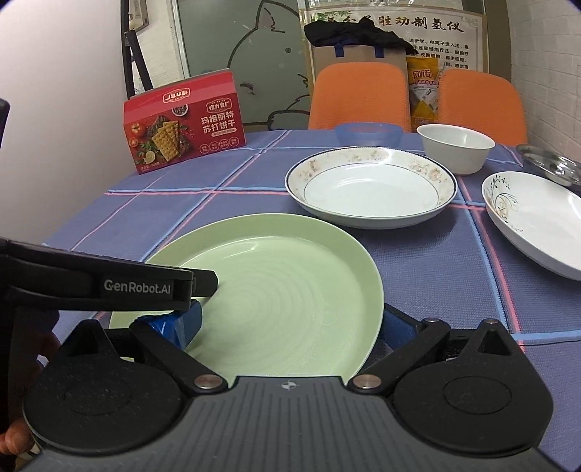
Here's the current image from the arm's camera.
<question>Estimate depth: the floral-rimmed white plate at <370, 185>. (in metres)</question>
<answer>The depth is 0.296 m.</answer>
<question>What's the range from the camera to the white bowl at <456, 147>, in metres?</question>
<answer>Maybe 0.266 m.</answer>
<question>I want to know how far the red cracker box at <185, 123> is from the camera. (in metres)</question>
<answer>Somewhere near 0.448 m.</answer>
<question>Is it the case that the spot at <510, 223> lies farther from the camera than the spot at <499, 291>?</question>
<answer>yes</answer>
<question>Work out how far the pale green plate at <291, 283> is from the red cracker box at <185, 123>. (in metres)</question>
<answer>It comes to 0.422 m.</answer>
